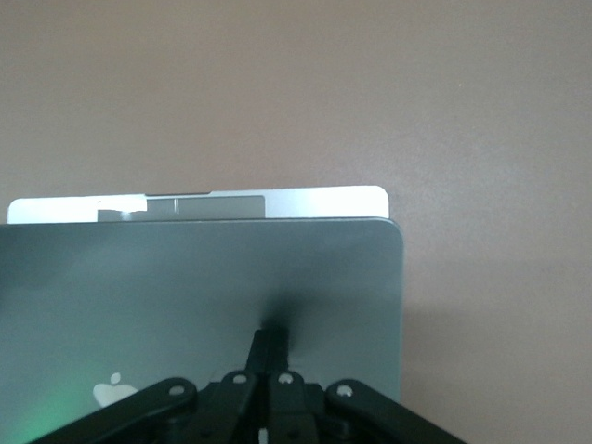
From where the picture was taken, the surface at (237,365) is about 16.8 centimeters away.
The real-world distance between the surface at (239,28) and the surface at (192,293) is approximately 21.3 centimeters.
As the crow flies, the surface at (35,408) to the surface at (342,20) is 30.7 centimeters.
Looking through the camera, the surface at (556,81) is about 22.9 centimeters away.
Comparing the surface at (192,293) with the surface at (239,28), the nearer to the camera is the surface at (192,293).
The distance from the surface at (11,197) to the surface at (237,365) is 26.5 centimeters.
